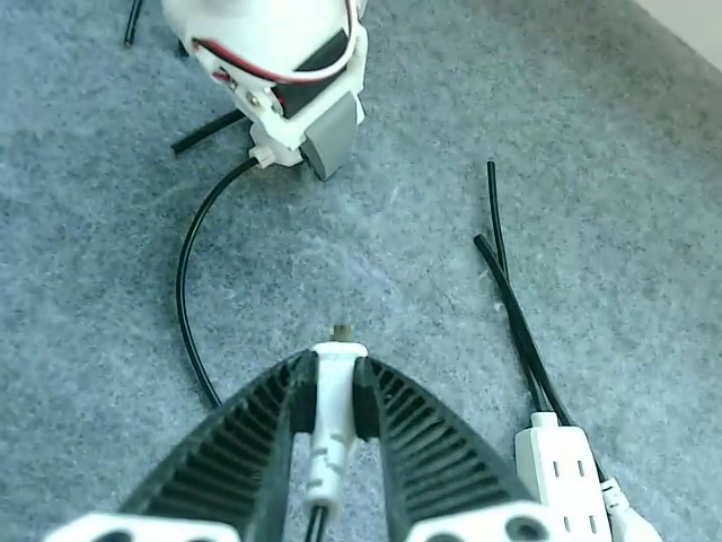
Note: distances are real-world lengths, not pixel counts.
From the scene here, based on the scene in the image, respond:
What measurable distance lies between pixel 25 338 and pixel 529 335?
21.2 centimetres

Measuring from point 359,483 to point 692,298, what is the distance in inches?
8.51

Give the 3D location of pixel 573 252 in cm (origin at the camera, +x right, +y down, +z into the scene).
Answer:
(10.9, -1.0, 27.8)

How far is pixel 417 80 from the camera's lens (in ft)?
0.955

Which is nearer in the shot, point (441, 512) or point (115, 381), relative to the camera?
point (441, 512)

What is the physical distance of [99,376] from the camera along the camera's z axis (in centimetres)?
19.3

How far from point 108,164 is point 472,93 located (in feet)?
0.650

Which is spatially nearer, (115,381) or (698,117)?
(115,381)

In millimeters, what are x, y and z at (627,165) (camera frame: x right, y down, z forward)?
(156, -65, 313)

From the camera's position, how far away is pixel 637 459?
24.4 cm

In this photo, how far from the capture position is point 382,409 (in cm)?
10.7

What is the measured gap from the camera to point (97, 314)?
20.1cm

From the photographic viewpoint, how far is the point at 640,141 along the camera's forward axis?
0.323 m

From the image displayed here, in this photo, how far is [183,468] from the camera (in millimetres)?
85

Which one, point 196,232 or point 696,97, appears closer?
point 196,232

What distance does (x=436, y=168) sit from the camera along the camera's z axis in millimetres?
273

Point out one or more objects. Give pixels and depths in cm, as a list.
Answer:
- white two-prong plug (335, 421): 11.7 cm
